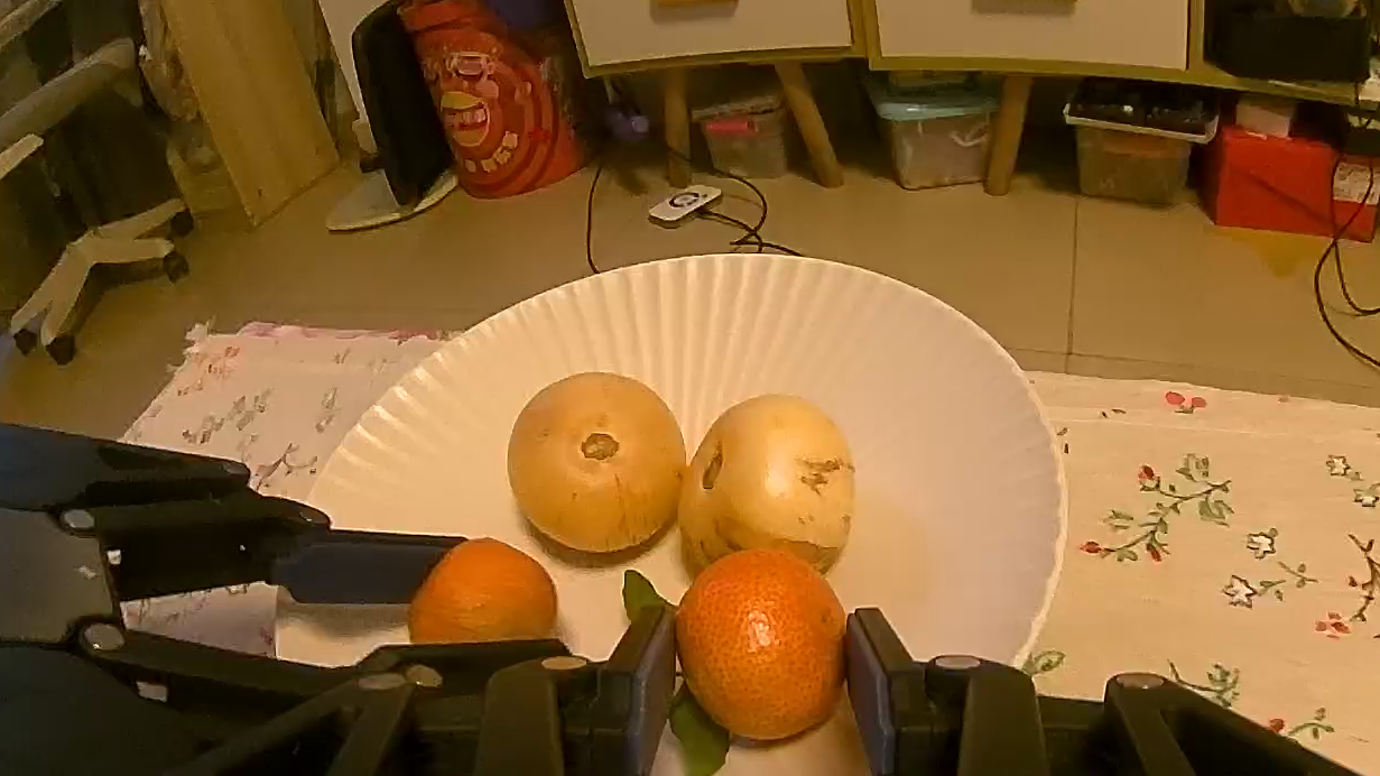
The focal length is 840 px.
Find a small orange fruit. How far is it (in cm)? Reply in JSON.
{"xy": [762, 622], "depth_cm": 14.1}
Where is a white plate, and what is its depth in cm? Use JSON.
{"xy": [955, 546], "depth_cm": 19.5}
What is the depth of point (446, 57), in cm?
110.6
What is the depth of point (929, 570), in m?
0.195
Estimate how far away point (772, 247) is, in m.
1.011
